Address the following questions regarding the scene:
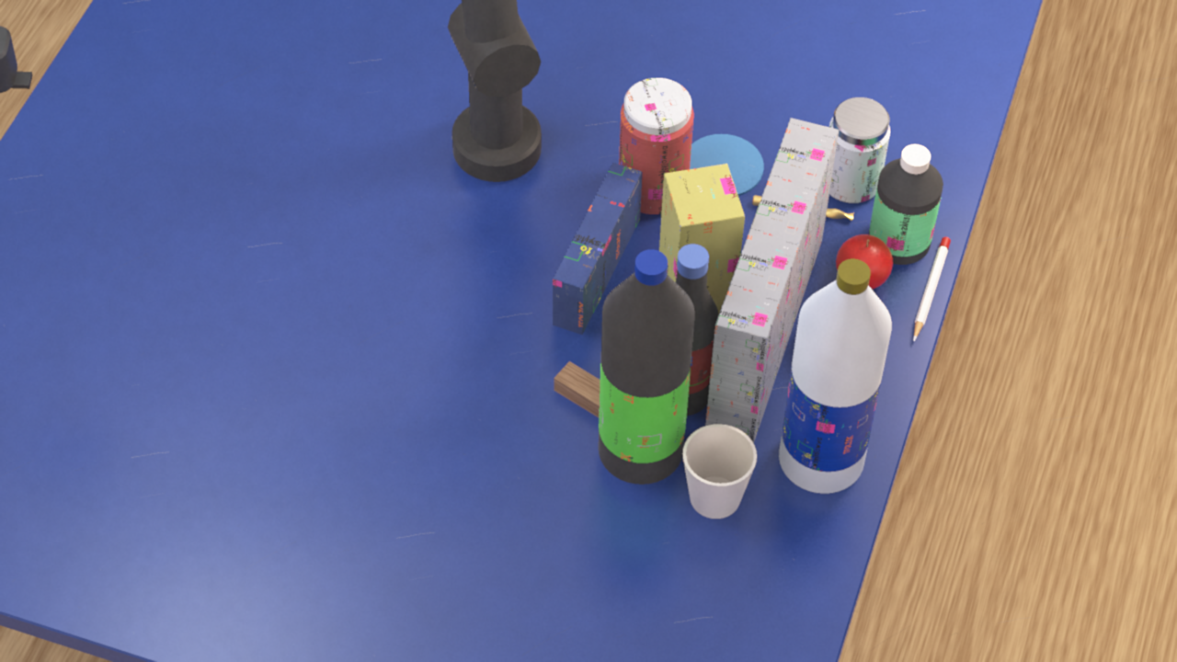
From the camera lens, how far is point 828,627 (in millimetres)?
2216

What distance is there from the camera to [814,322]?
212.5 centimetres

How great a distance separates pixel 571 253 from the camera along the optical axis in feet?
7.82

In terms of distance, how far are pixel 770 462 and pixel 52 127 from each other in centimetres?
91.7

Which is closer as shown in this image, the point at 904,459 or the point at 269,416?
the point at 269,416

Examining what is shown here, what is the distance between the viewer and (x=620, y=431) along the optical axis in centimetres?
224.7

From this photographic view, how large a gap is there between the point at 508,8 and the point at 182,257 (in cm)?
45.7

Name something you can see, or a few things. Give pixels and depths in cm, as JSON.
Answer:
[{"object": "jar", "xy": [656, 135], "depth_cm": 241.7}, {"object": "pencil", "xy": [931, 285], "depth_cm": 245.7}]

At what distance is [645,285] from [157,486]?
0.57 meters

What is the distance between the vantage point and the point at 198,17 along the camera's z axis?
8.838 ft

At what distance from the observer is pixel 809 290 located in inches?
96.99

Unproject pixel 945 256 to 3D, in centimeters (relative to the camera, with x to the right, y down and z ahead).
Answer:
(39.2, -8.2, 248.7)

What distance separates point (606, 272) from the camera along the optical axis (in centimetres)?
243.9

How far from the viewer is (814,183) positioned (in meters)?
2.31

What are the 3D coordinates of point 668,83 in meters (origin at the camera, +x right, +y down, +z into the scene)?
(0.087, -0.267, 2.441)

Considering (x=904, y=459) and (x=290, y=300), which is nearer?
(x=290, y=300)

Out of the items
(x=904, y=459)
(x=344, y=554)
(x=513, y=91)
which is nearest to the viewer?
(x=344, y=554)

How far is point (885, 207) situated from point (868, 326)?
34.4 centimetres
